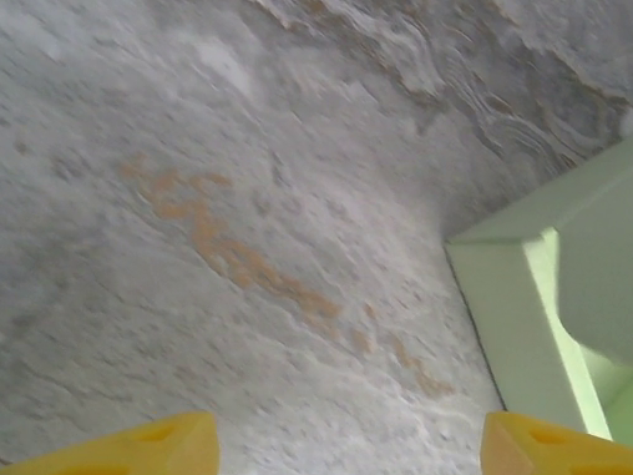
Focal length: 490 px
[request] camera to the point at x=350, y=36 distance pls
Use centimeters.
[reply] 15.4 centimetres
[request] From where this photo was taken, how far away is the point at x=266, y=106? Use centimeters.
[reply] 13.9 centimetres
[request] Which is nearer in depth, the point at x=160, y=212 or the point at x=609, y=30?
[reply] The point at x=160, y=212
